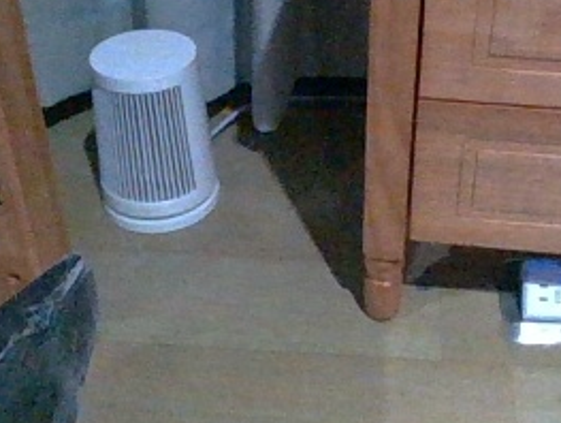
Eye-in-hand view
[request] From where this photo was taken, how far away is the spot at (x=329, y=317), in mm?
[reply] 827
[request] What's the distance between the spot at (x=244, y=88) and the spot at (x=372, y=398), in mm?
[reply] 495
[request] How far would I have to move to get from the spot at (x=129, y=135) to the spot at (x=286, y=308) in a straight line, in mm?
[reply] 239
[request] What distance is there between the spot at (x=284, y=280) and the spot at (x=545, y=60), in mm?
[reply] 360
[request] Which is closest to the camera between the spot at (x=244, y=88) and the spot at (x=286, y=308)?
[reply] spot at (x=286, y=308)
